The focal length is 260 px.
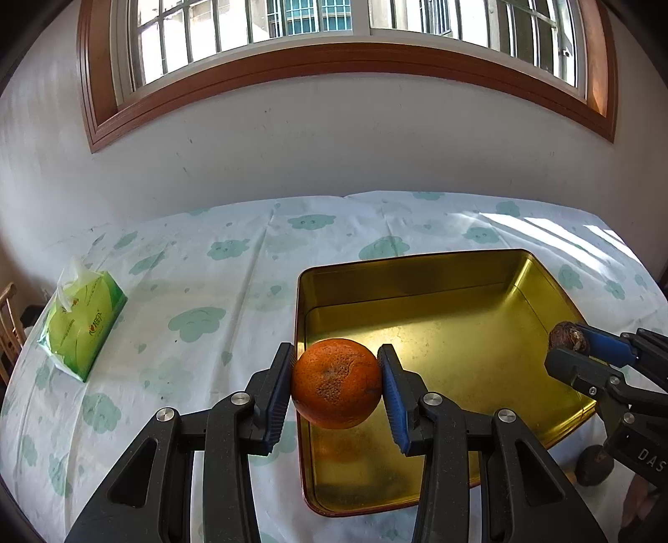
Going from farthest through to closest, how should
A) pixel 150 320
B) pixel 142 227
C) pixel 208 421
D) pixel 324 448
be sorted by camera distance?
pixel 142 227 > pixel 150 320 > pixel 324 448 > pixel 208 421

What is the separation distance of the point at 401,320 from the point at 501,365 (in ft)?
0.336

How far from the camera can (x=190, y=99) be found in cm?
37.9

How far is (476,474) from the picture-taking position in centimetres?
12.0

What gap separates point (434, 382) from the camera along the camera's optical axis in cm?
17.8

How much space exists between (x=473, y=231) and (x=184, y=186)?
0.631 m

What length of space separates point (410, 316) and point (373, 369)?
0.135 m

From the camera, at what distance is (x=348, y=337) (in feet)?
0.707

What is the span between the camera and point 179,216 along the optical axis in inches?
16.41

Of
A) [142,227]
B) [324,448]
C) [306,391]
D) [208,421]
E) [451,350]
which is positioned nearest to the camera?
[208,421]

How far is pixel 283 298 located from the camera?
25.4cm

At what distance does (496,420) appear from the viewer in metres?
0.063

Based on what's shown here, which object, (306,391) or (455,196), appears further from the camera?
(455,196)

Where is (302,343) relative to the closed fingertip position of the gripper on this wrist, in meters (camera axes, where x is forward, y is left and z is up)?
(0.054, 0.024, -0.009)

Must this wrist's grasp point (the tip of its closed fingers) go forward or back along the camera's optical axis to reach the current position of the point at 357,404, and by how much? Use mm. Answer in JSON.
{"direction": "back", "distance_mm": 37}

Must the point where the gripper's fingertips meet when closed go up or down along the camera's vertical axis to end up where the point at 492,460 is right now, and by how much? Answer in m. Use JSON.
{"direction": "down", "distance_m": 0.021}

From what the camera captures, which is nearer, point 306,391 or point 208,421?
point 208,421

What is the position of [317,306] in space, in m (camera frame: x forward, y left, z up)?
(0.236, 0.016, -0.022)

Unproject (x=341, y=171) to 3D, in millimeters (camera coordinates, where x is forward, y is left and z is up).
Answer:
(513, -12, 240)

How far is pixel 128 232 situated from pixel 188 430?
55.3 centimetres

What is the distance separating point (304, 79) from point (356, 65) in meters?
0.104

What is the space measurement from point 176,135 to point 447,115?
1.972 feet

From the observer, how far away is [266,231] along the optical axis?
0.350 meters

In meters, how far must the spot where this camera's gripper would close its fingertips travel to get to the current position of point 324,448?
0.078

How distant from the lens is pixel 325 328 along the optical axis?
0.224 meters

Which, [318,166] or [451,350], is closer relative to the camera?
[451,350]

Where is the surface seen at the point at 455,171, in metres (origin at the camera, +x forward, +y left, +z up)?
(0.493, -0.269, 0.251)
